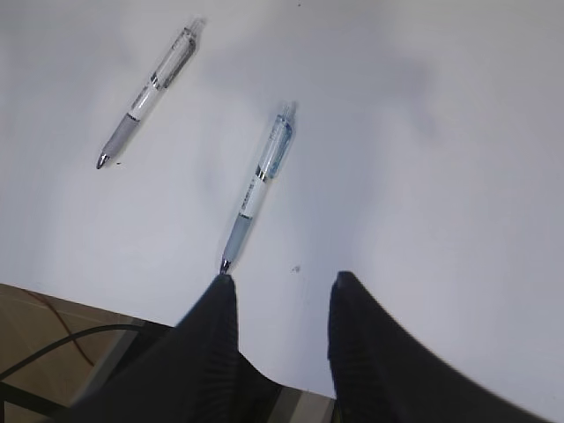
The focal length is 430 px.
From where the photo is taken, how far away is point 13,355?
5.037 feet

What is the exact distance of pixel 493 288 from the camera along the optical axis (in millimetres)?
316

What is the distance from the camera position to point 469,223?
0.317 m

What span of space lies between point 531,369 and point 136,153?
13.74 inches

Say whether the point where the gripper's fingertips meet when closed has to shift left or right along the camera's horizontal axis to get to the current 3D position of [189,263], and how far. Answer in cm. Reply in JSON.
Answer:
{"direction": "left", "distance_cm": 7.8}

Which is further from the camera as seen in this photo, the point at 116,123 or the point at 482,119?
the point at 116,123

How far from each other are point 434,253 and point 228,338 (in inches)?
9.91

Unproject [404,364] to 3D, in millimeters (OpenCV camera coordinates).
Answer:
(21, 29, 75)

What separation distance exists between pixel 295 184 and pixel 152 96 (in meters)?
0.139

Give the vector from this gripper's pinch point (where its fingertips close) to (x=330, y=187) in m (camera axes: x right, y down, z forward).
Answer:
(0.037, -0.031, 0.215)

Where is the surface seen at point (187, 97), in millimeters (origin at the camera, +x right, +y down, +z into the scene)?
(-79, -80, 357)

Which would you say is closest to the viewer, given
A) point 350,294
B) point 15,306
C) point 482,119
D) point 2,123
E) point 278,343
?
point 350,294

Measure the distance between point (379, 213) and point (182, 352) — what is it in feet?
0.875

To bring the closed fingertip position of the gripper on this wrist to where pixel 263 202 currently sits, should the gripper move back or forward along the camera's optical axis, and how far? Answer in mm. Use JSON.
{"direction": "forward", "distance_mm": 228}

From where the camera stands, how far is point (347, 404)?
98 millimetres

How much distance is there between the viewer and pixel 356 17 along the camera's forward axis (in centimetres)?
32.4

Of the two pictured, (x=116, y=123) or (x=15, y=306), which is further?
(x=15, y=306)

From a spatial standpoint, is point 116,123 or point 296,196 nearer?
point 296,196

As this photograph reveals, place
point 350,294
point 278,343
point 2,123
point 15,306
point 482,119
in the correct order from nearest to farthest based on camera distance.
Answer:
point 350,294 < point 482,119 < point 278,343 < point 2,123 < point 15,306

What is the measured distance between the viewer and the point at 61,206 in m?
0.388

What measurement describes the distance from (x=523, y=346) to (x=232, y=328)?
11.26 inches

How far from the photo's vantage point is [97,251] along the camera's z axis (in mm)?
384

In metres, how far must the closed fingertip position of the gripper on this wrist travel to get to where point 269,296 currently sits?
0.239

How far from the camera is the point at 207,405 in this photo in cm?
8.2

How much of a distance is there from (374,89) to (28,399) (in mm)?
627

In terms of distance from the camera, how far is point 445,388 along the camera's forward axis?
0.222 feet

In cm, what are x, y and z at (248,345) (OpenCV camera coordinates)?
(-2.9, 12.5, 36.0)
